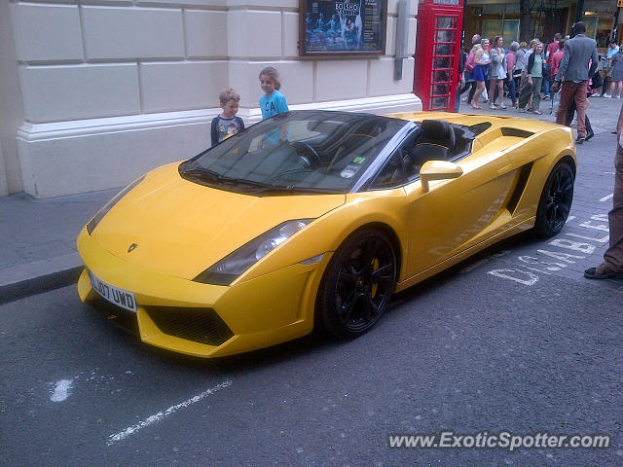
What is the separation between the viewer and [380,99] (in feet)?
33.3

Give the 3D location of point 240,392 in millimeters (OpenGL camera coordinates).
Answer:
(-357, -805, -3041)

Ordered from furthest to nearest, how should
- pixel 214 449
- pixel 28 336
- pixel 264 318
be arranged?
pixel 28 336 > pixel 264 318 > pixel 214 449

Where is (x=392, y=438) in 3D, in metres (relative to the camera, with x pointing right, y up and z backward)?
(0.36, -0.92, -2.70)

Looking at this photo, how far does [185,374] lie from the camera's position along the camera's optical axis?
3.20 meters

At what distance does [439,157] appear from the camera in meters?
4.34

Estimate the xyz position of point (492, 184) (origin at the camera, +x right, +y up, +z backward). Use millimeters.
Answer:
(1346, 366, -4480)

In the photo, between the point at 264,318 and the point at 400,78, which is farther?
the point at 400,78

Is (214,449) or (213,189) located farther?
(213,189)

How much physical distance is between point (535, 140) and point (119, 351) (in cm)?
365

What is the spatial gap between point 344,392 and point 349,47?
738cm

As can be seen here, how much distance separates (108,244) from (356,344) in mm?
1552

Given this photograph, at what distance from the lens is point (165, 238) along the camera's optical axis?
3.30 m

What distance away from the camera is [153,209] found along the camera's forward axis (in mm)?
3648

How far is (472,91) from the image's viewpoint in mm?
16453

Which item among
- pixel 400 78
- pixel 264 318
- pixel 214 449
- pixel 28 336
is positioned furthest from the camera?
pixel 400 78

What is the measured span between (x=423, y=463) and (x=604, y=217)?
4727 millimetres

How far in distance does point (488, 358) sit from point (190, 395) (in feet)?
5.47

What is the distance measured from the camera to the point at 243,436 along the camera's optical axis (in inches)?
106

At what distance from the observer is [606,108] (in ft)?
55.4

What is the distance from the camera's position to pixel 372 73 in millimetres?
9969

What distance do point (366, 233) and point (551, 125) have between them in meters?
2.97

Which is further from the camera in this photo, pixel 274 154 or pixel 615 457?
pixel 274 154
